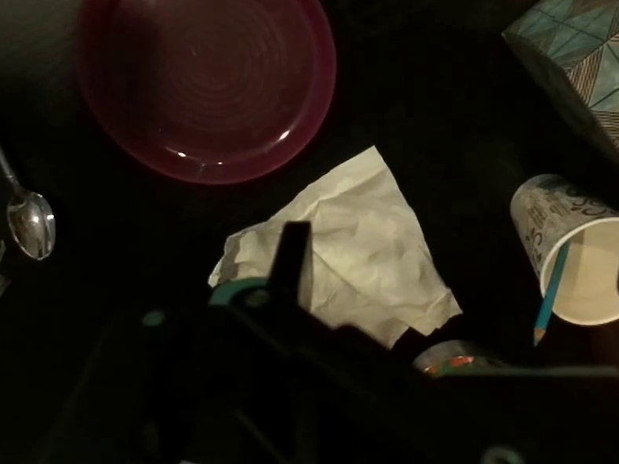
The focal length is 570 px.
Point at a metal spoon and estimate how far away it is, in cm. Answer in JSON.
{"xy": [29, 212], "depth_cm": 45.9}
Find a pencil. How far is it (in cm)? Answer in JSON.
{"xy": [562, 251], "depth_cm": 43.4}
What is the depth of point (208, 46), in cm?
42.8
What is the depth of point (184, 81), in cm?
43.6
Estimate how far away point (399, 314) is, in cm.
52.6
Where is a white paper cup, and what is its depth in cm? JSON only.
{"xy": [559, 215], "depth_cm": 42.0}
